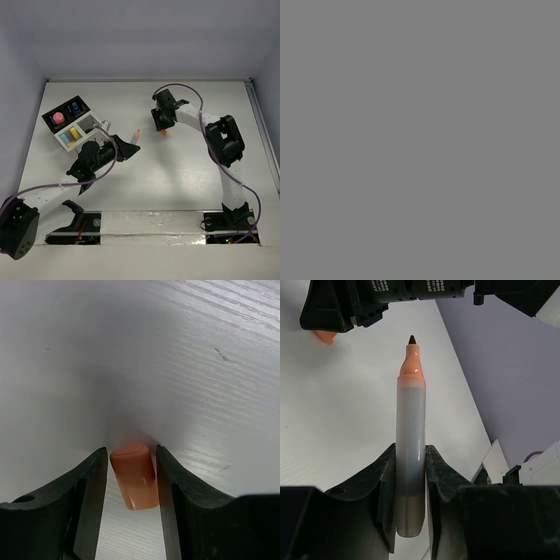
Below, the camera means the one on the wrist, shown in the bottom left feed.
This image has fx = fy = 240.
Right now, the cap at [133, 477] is 0.017 m from the gripper tips.
